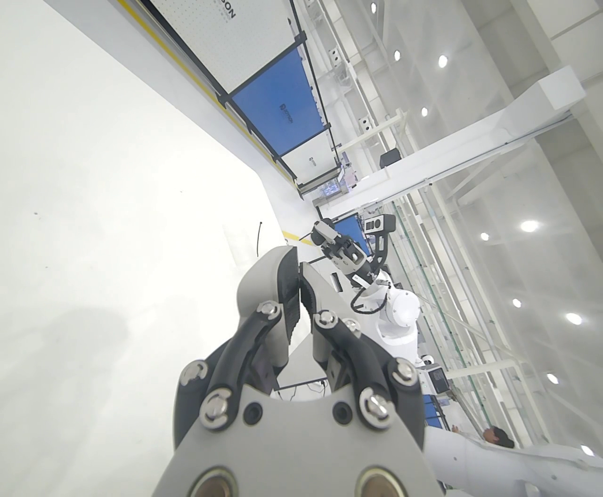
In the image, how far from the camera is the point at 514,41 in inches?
85.80

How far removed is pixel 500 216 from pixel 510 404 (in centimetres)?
359.1

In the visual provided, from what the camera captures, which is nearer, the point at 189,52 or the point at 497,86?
the point at 189,52

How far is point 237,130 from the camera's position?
216.4 cm

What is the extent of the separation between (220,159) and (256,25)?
184.9cm

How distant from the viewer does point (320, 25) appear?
428.0cm

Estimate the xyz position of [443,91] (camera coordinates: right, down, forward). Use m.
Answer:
(2.313, -2.703, 3.308)

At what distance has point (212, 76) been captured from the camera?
182.7 cm

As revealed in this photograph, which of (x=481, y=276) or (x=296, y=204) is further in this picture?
(x=481, y=276)

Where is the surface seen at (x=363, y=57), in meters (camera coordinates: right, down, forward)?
(1.379, -4.247, 4.359)

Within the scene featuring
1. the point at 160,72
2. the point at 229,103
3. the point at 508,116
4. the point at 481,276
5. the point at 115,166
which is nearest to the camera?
the point at 115,166

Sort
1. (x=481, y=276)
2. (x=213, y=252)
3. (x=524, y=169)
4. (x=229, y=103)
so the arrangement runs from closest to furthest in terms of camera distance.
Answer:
(x=213, y=252), (x=229, y=103), (x=524, y=169), (x=481, y=276)

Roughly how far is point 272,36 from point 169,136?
6.662 ft

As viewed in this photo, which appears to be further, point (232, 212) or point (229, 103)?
point (229, 103)

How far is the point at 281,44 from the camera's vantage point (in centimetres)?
173.8

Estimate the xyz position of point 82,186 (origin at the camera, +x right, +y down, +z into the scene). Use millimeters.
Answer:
(-233, -83, 228)

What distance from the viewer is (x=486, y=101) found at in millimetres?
2764

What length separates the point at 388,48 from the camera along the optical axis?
396.9 centimetres

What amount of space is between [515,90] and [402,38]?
2.34m

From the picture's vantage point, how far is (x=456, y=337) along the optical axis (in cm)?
464.2

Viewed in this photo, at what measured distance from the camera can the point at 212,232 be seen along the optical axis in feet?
1.35

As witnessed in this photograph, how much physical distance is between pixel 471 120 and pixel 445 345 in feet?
14.26

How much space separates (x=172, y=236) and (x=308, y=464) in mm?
337
